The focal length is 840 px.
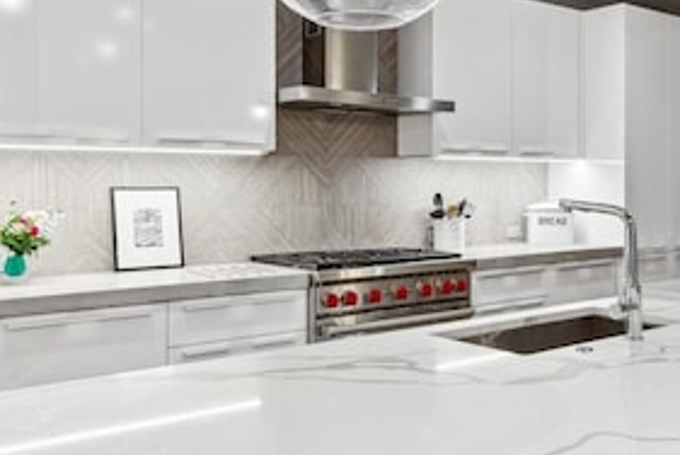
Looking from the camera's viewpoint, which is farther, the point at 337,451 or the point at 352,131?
the point at 352,131

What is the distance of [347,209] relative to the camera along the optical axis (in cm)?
420

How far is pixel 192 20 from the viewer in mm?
3397

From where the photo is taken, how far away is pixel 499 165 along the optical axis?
4.83 meters

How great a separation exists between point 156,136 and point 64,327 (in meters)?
0.80

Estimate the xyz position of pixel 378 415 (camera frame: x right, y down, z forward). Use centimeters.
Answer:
(7, 30, 139)

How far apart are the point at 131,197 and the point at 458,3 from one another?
1812mm

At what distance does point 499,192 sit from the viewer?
4820 mm

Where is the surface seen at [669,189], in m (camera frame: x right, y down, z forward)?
(1.94, -0.21, 4.72)

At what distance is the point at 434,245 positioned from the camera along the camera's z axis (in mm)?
4409

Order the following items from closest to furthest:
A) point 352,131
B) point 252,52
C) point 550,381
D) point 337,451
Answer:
point 337,451 → point 550,381 → point 252,52 → point 352,131

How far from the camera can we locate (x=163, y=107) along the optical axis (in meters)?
3.35

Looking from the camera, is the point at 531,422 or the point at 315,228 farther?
the point at 315,228

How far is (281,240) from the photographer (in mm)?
3987

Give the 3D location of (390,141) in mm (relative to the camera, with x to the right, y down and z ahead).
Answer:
(270, -444, 4326)

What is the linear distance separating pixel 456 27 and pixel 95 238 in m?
1.93

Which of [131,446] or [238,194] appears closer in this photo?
[131,446]

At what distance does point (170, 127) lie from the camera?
11.0ft

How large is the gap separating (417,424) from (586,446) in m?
0.27

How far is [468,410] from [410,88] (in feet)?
9.80

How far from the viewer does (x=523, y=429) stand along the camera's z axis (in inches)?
50.2

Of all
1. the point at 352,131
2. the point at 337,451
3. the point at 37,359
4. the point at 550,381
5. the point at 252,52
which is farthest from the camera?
the point at 352,131

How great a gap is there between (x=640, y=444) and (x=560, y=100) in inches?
143
